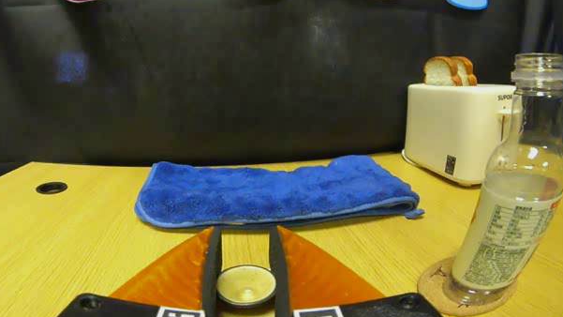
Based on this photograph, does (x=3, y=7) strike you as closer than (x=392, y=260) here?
No

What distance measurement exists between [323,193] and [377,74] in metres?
0.31

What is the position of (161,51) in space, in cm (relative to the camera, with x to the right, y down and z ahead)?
(-19.7, -19.6, 43.4)

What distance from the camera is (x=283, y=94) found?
0.51 m

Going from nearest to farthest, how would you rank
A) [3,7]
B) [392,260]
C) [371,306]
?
[371,306] < [392,260] < [3,7]

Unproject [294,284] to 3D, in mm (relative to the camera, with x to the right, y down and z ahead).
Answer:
(6, 55, 106)

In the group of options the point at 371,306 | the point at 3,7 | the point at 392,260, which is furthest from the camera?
the point at 3,7

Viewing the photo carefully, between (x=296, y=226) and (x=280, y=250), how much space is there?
0.20 meters

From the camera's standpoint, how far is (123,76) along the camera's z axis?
17.21 inches

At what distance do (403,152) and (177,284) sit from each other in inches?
22.15

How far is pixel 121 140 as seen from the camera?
48.4cm

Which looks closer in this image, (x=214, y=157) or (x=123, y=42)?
(x=123, y=42)

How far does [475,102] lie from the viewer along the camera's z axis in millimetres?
354

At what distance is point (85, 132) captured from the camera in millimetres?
462

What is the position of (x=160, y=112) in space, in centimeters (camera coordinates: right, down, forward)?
(-20.7, -8.6, 47.8)

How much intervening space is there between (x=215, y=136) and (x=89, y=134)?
238 millimetres

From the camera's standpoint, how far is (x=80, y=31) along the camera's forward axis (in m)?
0.39

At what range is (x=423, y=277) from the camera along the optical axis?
0.726 feet

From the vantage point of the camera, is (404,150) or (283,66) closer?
(283,66)

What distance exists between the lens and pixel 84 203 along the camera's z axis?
35.1 cm

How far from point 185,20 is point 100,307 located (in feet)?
1.56

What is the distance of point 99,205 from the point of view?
0.35 m

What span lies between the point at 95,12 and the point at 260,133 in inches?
15.23
